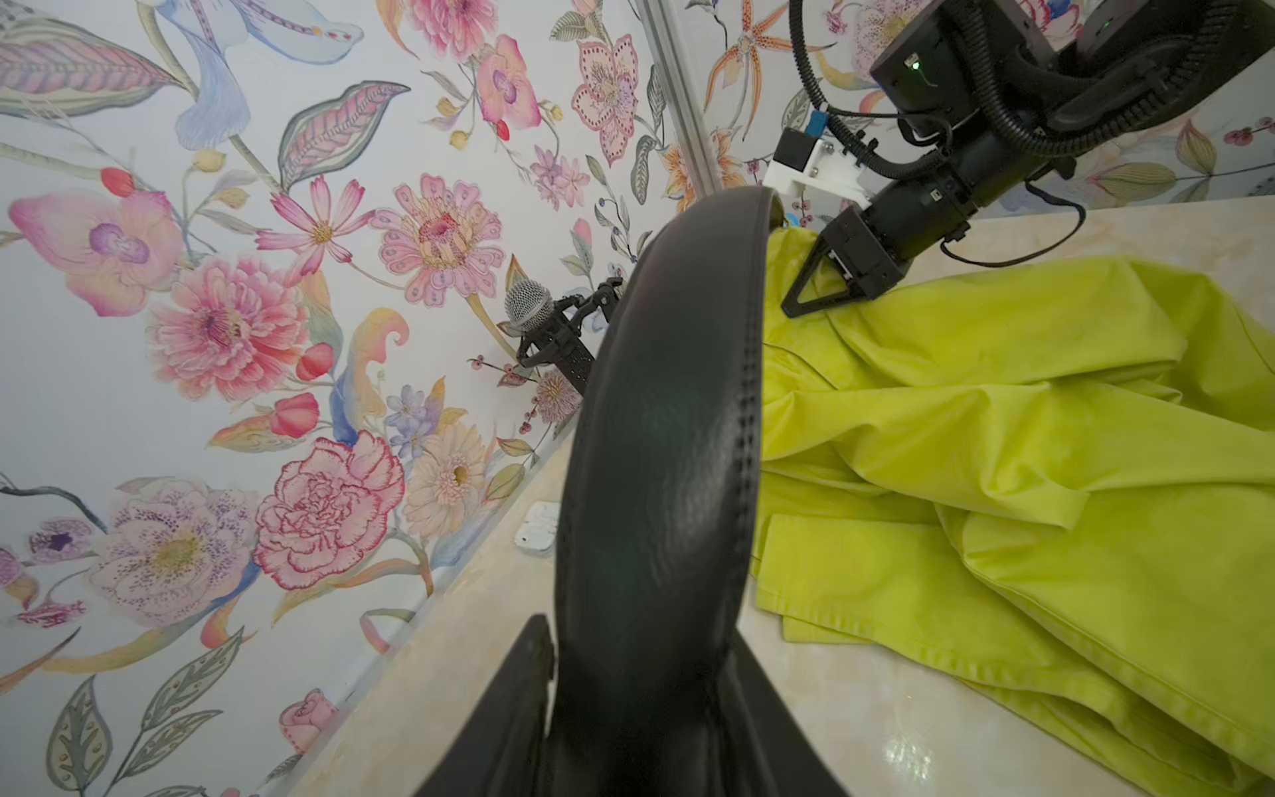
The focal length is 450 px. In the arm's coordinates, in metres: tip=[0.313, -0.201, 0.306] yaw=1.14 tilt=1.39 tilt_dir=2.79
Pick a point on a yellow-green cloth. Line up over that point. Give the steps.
Yellow-green cloth: at (1000, 413)
Where the gripper would land: (631, 641)
Error right in the image ≈ 0.181 m
Error up in the image ≈ 0.173 m
Image right, in the arm's axes = (cos(yaw), sin(yaw)) = (cos(1.14), sin(1.14)) = (0.418, 0.909)
Image up, in the arm's axes = (-sin(yaw), cos(yaw)) = (-0.909, 0.418)
Move = error right * image right + error up * image up = 0.181 * (0.418, 0.909) + 0.173 * (-0.909, 0.418) = (-0.082, 0.237) m
Goal = tip + move = (0.313, -0.201) + (-0.082, 0.237) = (0.231, 0.036) m
Distance to move = sqrt((-0.082)^2 + 0.237^2) = 0.251 m
Lined up already (within 0.02 m)? 0.251 >= 0.02, so no
